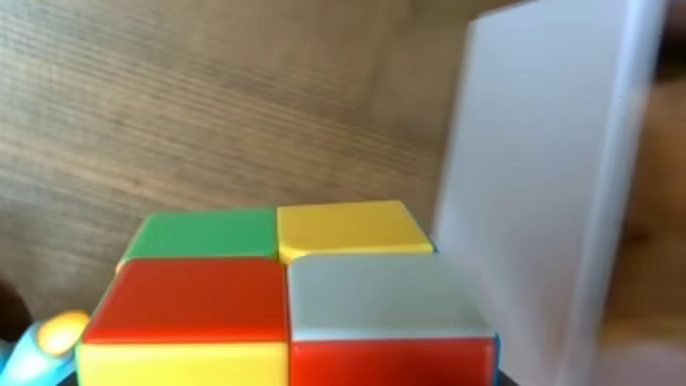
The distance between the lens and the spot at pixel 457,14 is 21.2 centimetres.
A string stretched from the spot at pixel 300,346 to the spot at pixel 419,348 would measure 1.4 centimetres.
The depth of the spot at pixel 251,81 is 20.4 centimetres.
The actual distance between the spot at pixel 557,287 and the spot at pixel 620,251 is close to 3.0 centimetres.
